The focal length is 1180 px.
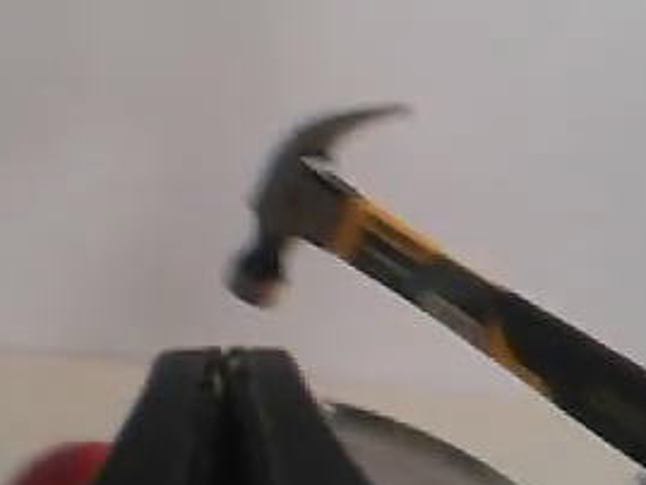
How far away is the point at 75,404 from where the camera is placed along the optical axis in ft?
2.321

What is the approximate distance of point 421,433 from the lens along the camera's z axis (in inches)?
31.43

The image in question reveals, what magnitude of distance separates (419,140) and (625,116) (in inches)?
6.90

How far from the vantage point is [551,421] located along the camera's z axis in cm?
94.2

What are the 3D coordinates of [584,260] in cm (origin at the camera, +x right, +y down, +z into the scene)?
(20.1, 1.2, 94.4)

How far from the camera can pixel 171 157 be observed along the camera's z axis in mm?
736

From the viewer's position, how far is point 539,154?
872 millimetres

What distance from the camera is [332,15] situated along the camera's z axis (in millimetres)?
736

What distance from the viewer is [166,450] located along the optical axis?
94 mm

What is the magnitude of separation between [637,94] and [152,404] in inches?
32.70

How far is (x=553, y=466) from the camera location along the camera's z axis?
34.21 inches

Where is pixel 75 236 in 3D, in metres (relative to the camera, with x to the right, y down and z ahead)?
(-0.155, -0.003, 0.734)

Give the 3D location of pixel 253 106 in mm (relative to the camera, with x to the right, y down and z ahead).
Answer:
(-44, -86, 744)

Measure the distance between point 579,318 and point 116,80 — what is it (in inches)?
17.93

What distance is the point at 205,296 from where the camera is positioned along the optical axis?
0.801 meters

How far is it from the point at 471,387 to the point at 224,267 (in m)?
0.249

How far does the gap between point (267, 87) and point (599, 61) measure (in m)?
0.259

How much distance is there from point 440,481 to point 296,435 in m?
0.695

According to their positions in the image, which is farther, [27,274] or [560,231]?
[560,231]
